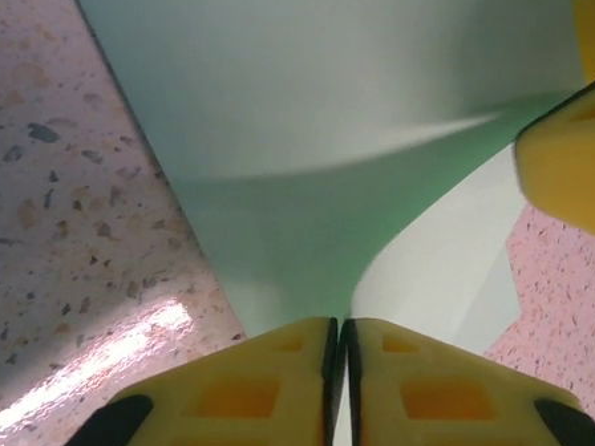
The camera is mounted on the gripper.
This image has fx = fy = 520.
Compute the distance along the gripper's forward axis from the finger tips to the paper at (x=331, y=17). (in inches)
1.8
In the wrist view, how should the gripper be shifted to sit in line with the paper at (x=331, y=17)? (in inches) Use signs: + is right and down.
[-0.1, -1.9]
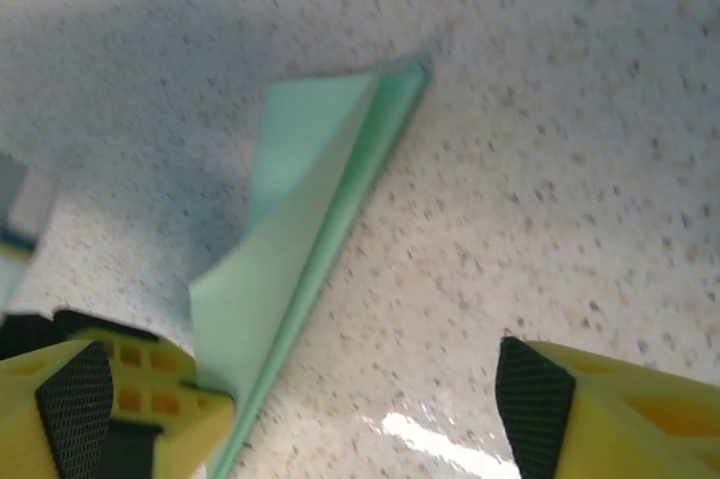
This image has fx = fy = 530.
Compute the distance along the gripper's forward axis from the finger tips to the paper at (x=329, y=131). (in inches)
4.9
